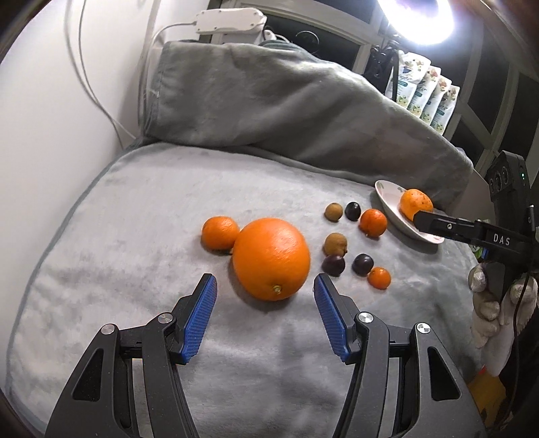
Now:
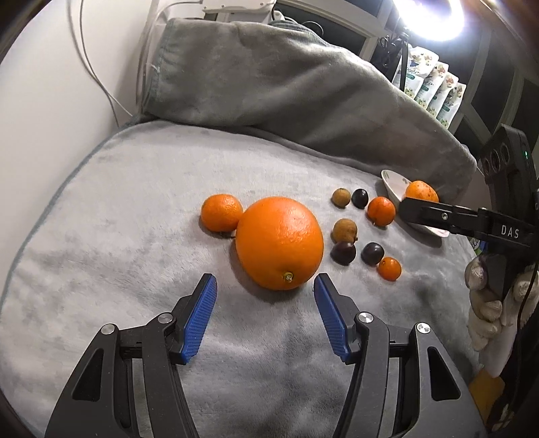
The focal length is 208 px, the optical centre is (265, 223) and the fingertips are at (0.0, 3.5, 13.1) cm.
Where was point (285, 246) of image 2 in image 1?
[273, 264]
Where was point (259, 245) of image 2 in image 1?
[251, 262]
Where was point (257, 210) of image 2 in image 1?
[250, 231]
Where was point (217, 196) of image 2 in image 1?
[215, 218]
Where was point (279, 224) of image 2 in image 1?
[268, 244]
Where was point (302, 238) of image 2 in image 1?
[287, 256]
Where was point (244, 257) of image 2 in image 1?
[240, 272]
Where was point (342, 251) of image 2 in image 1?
[332, 263]
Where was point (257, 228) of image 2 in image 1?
[250, 247]
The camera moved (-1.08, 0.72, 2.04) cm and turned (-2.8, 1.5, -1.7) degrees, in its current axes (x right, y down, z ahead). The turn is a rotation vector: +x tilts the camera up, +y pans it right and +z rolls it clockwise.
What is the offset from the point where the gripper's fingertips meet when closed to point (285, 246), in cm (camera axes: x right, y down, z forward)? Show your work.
Same point in image 1: (273, 264)
Lens distortion: small
Without the rotation = (273, 264) rotated by (2.8, -1.5, 1.7) degrees = (266, 254)
Shift in x = 266 - 285 = -19 px
Pixels from centre = 266 - 265 = 1 px
Depth = (focal length * move right - pixels from centre * move ahead) / shift = (208 * (-1.08) - 1 * 2.04) / (-19) = (-224.64 - 2.04) / (-19) = -226.68 / (-19) = 11.9 cm
Right of the camera = (x - centre x) * depth / focal length = (285 - 265) * 11.9 / 208 = 1.1 cm
Down from the camera = (y - centre y) * depth / focal length = (246 - 223) * 11.9 / 208 = 1.3 cm
From the fingertips = (right, down, depth) - fingertips = (1.1, 1.3, 11.9) - (0.0, 3.5, 13.1) = (1.1, -2.2, -1.2) cm
Between the fingers? no
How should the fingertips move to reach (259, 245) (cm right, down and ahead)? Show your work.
Same point in image 1: (251, 262)
Lens distortion: small
Without the rotation = (251, 262) rotated by (2.8, -1.5, 1.7) degrees = (245, 251)
Shift in x = 245 - 259 = -14 px
Pixels from centre = 245 - 265 = -20 px
Depth = (focal length * move right - pixels from centre * move ahead) / shift = (208 * (-1.08) - (-20) * 2.04) / (-14) = (-224.64 - (-40.8)) / (-14) = -183.84 / (-14) = 13.1 cm
Right of the camera = (x - centre x) * depth / focal length = (259 - 265) * 13.1 / 208 = -0.4 cm
Down from the camera = (y - centre y) * depth / focal length = (245 - 223) * 13.1 / 208 = 1.4 cm
From the fingertips = (right, down, depth) - fingertips = (-0.4, 1.4, 13.1) - (0.0, 3.5, 13.1) = (-0.4, -2.1, 0.0) cm
Between the fingers? no
